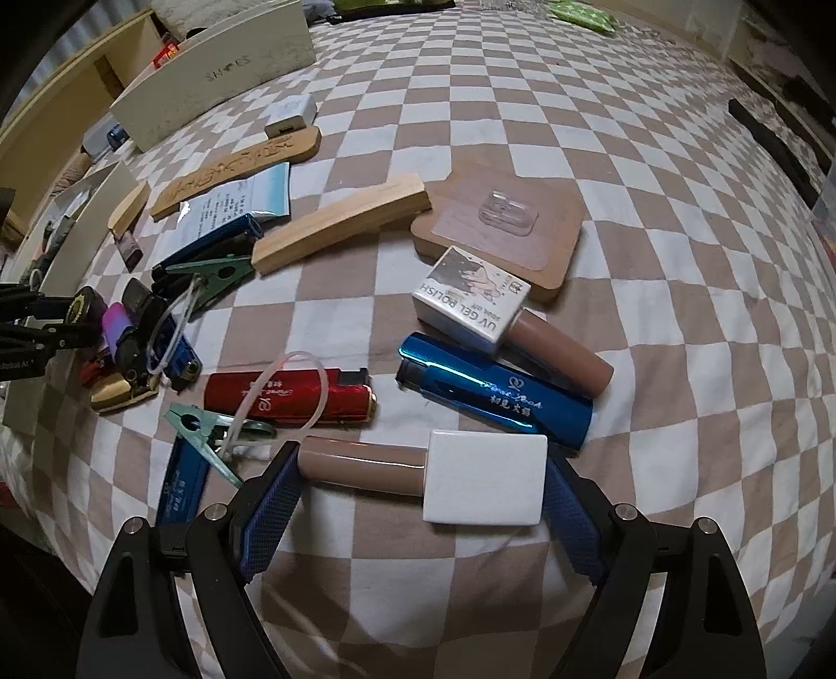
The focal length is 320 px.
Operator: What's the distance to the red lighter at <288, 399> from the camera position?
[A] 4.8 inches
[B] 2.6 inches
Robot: [A]
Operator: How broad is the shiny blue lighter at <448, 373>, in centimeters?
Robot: 2.1 centimeters
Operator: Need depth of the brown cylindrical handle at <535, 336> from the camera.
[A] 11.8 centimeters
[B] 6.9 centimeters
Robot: [A]
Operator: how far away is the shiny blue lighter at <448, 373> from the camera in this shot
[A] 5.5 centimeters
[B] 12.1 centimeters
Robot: [B]
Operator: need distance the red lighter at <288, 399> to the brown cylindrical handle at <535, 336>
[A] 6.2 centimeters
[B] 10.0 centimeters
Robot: [B]
